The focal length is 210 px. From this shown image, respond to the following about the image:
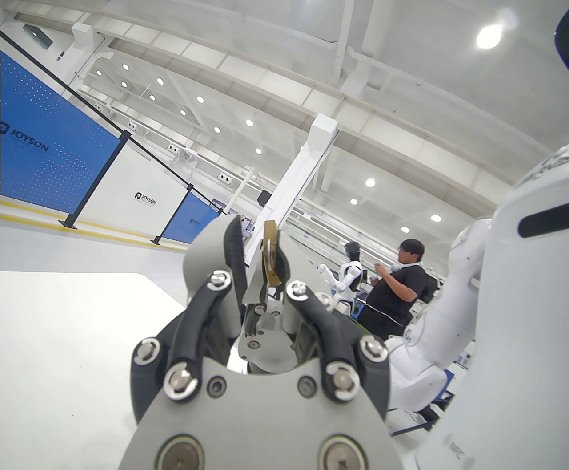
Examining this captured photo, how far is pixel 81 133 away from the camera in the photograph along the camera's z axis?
179.2 cm

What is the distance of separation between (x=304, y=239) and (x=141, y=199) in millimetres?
4209

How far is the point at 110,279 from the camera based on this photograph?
579mm

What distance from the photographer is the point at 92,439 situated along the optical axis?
230 mm

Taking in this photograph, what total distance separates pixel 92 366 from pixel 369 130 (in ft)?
13.432

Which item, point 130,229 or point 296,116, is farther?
point 296,116

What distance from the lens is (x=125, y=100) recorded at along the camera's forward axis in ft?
19.702

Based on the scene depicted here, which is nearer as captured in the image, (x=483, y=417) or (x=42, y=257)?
(x=483, y=417)

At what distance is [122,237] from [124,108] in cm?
535.5

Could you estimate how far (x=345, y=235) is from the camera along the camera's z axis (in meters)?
5.766

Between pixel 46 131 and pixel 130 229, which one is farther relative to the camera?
pixel 130 229

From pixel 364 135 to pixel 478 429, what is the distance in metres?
3.956

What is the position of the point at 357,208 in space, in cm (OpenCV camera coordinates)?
(246.2, -79.5, 589.4)

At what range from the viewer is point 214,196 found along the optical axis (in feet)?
20.279

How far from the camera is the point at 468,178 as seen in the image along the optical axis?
10.219ft

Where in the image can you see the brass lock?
(267,252)

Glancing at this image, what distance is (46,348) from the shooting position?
29.6cm

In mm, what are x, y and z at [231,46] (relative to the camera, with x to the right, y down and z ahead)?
(-719, -3628, 3855)
